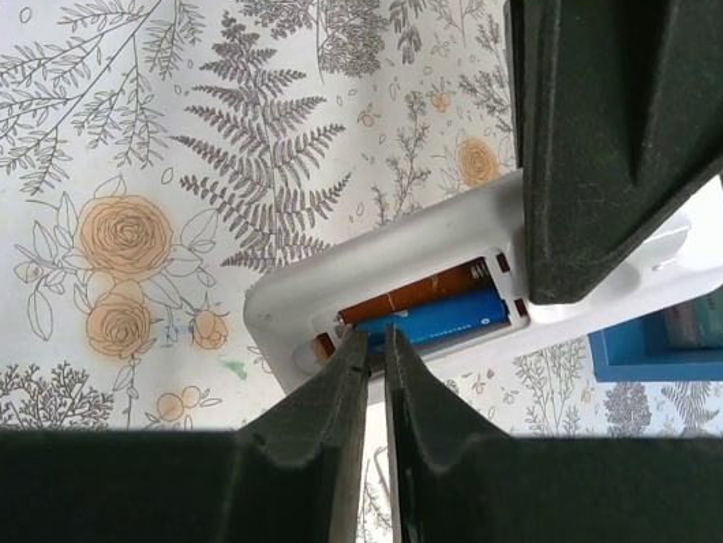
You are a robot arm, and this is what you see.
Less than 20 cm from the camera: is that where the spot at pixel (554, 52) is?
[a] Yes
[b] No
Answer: a
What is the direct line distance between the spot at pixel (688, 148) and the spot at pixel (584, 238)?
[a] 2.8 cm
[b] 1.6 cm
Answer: a
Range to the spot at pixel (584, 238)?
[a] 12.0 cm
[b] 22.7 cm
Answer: a
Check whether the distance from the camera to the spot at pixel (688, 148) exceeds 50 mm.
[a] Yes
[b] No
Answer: a
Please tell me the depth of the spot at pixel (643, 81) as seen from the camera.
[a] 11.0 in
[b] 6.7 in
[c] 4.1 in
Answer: c
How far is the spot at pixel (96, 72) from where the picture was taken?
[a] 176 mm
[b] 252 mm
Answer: b
